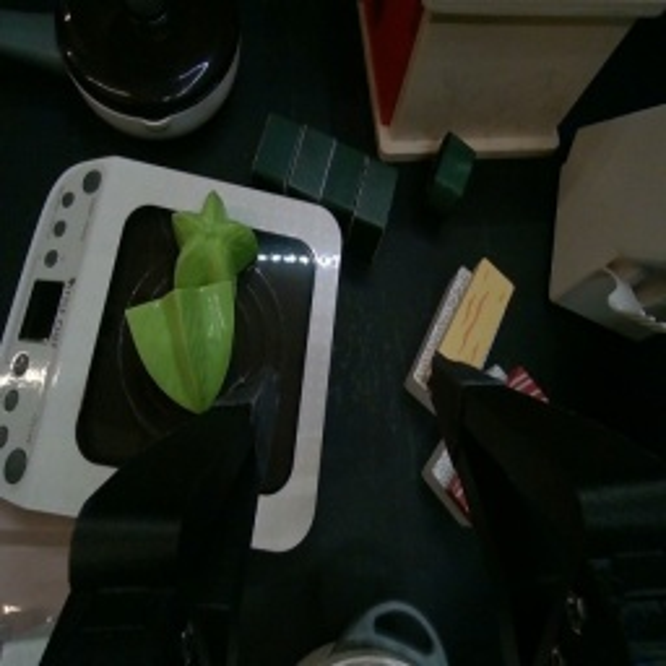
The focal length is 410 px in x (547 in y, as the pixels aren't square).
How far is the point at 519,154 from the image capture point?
315 millimetres

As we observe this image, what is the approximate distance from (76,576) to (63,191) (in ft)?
0.754

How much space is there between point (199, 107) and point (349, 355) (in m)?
0.152

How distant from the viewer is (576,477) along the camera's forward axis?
7.4 cm

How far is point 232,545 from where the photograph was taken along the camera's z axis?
0.355 feet

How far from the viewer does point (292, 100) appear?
30.6cm

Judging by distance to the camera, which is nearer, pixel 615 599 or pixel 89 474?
pixel 615 599

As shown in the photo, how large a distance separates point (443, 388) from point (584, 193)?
218mm

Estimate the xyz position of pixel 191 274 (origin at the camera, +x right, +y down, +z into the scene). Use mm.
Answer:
(-71, -21, 201)

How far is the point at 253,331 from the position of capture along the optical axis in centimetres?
23.0

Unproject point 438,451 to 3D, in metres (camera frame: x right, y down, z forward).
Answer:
(0.063, 0.055, 0.248)

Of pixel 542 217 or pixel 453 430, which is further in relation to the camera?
pixel 542 217

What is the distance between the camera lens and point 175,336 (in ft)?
0.619

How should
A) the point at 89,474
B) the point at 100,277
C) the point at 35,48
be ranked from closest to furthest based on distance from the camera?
1. the point at 89,474
2. the point at 100,277
3. the point at 35,48

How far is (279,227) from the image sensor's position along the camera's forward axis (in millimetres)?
244

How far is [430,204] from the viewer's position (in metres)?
0.283

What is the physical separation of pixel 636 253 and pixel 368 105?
19.5 cm

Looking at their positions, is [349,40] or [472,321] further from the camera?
[349,40]

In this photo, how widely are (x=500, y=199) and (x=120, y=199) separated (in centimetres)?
26.2

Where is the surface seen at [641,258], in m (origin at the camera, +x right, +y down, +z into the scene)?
(0.168, -0.030, 0.221)

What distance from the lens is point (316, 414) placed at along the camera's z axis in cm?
22.2

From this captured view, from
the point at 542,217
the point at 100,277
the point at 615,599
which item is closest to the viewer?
the point at 615,599

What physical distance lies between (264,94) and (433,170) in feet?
0.434
